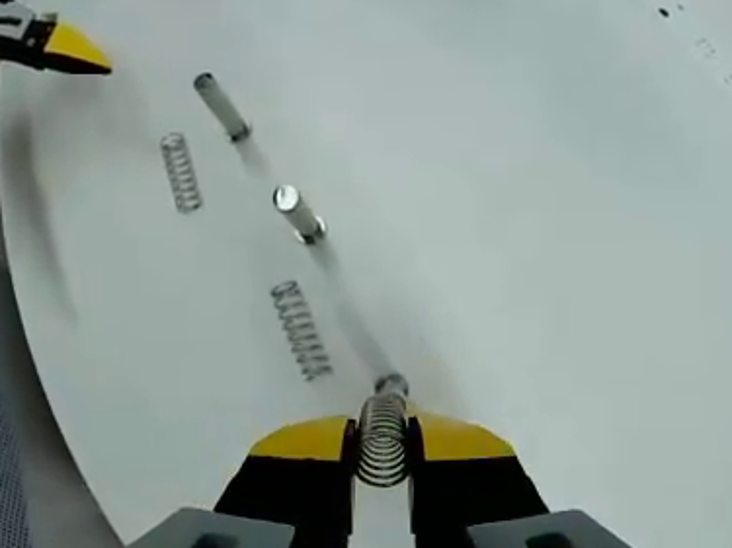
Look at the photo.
Work out whether the spring at (385, 437) or the surface at (176, 455) is the more distant one.
the surface at (176, 455)
From the camera, how far is the surface at (323, 262)? I need it in cm. No need to be exact.
around 22 cm
Range to the surface at (590, 441)? I need it in cm. No need to be exact.
around 20 cm
If I'm looking through this camera, how far away is the surface at (619, 504)? I need it in cm. No need to be exact.
around 19 cm
The surface at (608, 168) is how far from the camera? I need it in cm. No need to be exact.
around 22 cm
Looking at this photo, what's the depth of the surface at (139, 233)? I need it in cm. No need to be exact.
around 23 cm
What's the range from the camera to the surface at (180, 332)? I need it in cm. No need to be exact.
around 22 cm
Let me check the distance from the surface at (608, 168) to the spring at (385, 437). I need it in cm. No need to be exact.
around 21 cm
